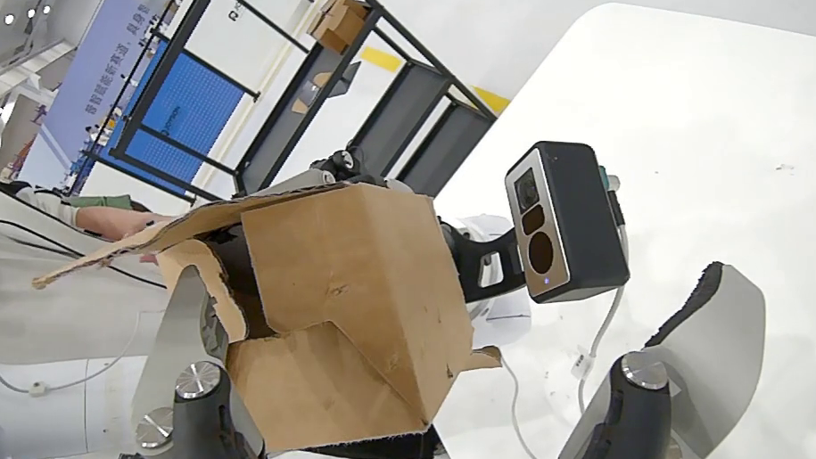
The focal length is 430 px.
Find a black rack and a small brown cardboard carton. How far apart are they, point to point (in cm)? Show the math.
Black rack: pixel (462, 127), depth: about 164.6 cm
Small brown cardboard carton: pixel (351, 342), depth: about 13.4 cm
Gap across the image: about 49.6 cm
Depth gap = 164.6 - 13.4 = 151.2 cm
Straight-line distance = sqrt(gap across the image^2 + depth gap^2) = sqrt(49.6^2 + 151.2^2) = 159.1 cm
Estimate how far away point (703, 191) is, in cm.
42.5
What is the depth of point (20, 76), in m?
4.48
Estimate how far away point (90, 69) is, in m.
3.54
